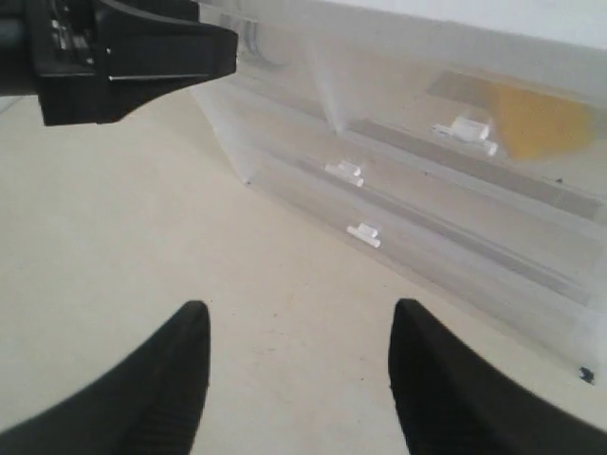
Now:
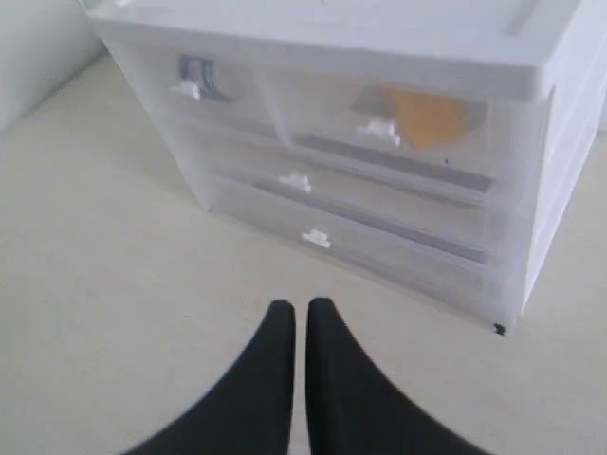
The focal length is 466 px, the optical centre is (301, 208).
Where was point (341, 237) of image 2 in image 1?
[396, 238]
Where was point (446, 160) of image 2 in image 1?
[559, 179]
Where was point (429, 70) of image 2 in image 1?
[564, 63]
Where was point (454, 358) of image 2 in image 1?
hidden
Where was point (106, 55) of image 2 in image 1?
out of view
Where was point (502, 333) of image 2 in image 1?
[589, 380]
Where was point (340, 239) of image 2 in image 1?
[393, 240]
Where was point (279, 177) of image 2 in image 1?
[326, 165]
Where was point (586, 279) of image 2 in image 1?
out of view
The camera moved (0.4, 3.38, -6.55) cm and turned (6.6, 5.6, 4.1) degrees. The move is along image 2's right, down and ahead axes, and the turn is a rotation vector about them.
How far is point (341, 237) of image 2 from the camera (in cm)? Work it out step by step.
In image 1: (396, 238)
Lens distortion: small
Without the rotation = (396, 238) rotated by (-6.6, -5.6, -4.1) degrees = (354, 286)
Disparity in y = 286 - 237 = 49 px
Pixels from centre = 286 - 208 = 78 px
Depth = (focal length * move down - pixels from centre * move ahead) / disparity = (466 * 3.38 - 78 * (-6.55)) / 49 = (1575.08 - (-510.9)) / 49 = 2085.98 / 49 = 42.6 cm
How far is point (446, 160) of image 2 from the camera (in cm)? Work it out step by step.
In image 1: (559, 179)
Lens distortion: small
Without the rotation = (559, 179) rotated by (-6.6, -5.6, -4.1) degrees = (501, 217)
Disparity in y = 217 - 160 = 57 px
Pixels from centre = 217 - 208 = 9 px
Depth = (focal length * move down - pixels from centre * move ahead) / disparity = (466 * 3.38 - 9 * (-6.55)) / 57 = (1575.08 - (-58.95)) / 57 = 1634.03 / 57 = 28.7 cm
